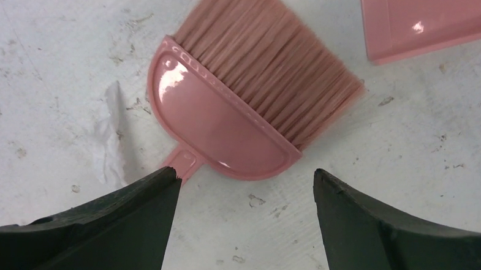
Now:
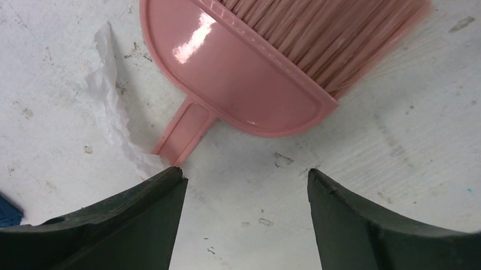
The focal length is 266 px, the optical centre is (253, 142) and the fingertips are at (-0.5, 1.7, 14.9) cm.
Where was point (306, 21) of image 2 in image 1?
[277, 92]
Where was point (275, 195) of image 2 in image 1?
[248, 233]
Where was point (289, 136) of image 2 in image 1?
[262, 180]
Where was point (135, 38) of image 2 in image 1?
[138, 95]
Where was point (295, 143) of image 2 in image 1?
[267, 186]
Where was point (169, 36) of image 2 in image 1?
[167, 93]
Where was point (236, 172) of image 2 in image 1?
[215, 211]
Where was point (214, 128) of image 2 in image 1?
[199, 171]
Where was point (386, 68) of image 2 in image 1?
[337, 129]
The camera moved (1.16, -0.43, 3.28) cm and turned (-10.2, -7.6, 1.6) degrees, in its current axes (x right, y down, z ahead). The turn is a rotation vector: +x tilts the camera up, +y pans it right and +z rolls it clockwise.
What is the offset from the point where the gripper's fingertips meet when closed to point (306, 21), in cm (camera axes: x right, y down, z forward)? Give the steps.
In image 1: (277, 92)
Lens distortion: small
Without the rotation = (277, 92) rotated by (10.2, 7.6, -1.6) degrees = (313, 38)
Shift in y = 38 − 21 = 17 px
Pixels from centre = 38 − 142 = -104 px
Depth = (focal length × move down − pixels from centre × move ahead) / shift = (266 × (-0.43) − (-104) × 3.28) / 17 = (-114.38 − (-341.12)) / 17 = 226.74 / 17 = 13.3 cm
Right of the camera = (x − centre x) × depth / focal length = (306 − 253) × 13.3 / 266 = 2.7 cm
Down from the camera = (y − centre y) × depth / focal length = (21 − 142) × 13.3 / 266 = -6.1 cm
From the fingertips = (right, down, depth) − fingertips = (2.7, -6.1, 13.3) − (-0.5, 1.7, 14.9) = (3.2, -7.8, -1.6) cm
Between the fingers? no
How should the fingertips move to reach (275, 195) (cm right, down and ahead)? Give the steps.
In image 1: (248, 233)
Lens distortion: small
Without the rotation = (248, 233) rotated by (10.2, 7.6, -1.6) degrees = (285, 183)
Shift in y = 183 − 195 = -12 px
Pixels from centre = 183 − 142 = 41 px
Depth = (focal length × move down − pixels from centre × move ahead) / shift = (266 × (-0.43) − 41 × 3.28) / (-12) = (-114.38 − 134.48) / (-12) = -248.86 / (-12) = 20.7 cm
Right of the camera = (x − centre x) × depth / focal length = (275 − 253) × 20.7 / 266 = 1.7 cm
Down from the camera = (y − centre y) × depth / focal length = (195 − 142) × 20.7 / 266 = 4.1 cm
From the fingertips = (right, down, depth) − fingertips = (1.7, 4.1, 20.7) − (-0.5, 1.7, 14.9) = (2.2, 2.4, 5.8) cm
Between the fingers? no
